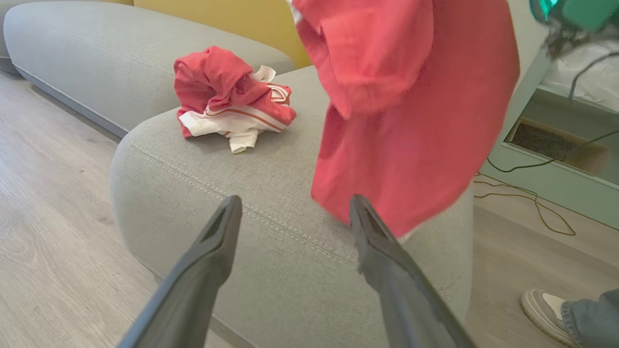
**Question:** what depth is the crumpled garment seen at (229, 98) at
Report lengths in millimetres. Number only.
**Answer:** 339

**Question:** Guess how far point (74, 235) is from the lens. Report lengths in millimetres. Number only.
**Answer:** 617

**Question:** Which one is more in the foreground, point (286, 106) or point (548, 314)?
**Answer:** point (286, 106)

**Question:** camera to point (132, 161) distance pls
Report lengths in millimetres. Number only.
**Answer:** 389

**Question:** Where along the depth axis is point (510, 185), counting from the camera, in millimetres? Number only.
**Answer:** 1204

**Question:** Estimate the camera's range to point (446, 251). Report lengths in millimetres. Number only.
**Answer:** 328

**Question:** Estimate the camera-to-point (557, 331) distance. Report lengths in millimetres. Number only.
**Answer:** 619

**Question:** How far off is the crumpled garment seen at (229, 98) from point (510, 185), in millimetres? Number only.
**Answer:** 1323

